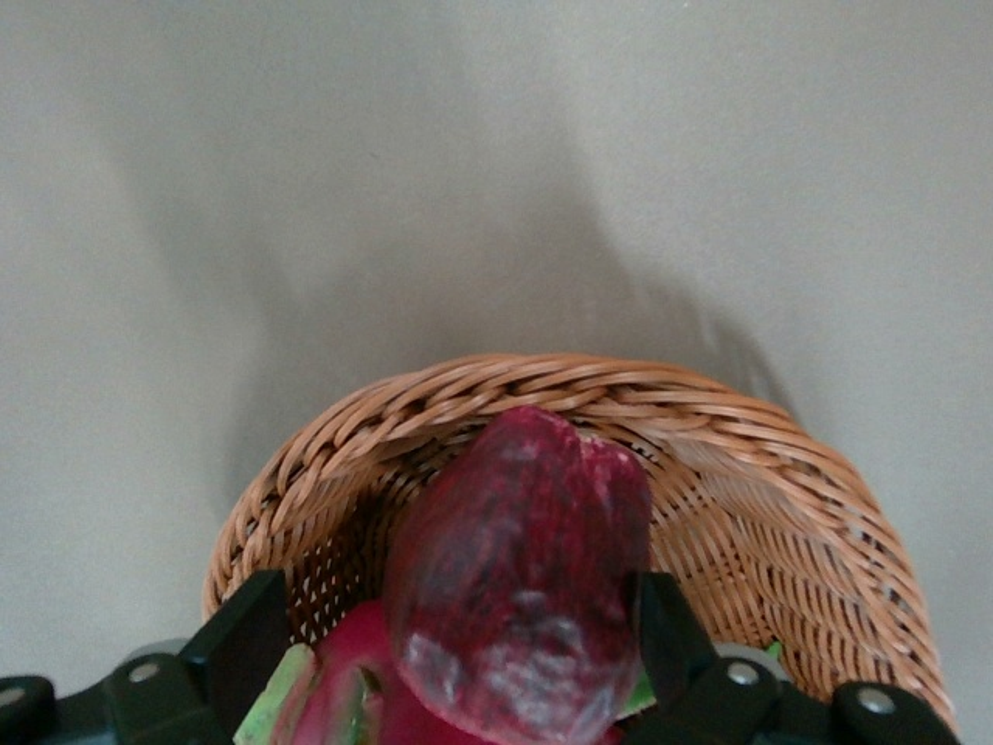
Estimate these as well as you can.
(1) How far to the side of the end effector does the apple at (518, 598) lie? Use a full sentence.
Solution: The arm's lateral step to align the jaws with the apple at (518, 598) is 0.6 inches right.
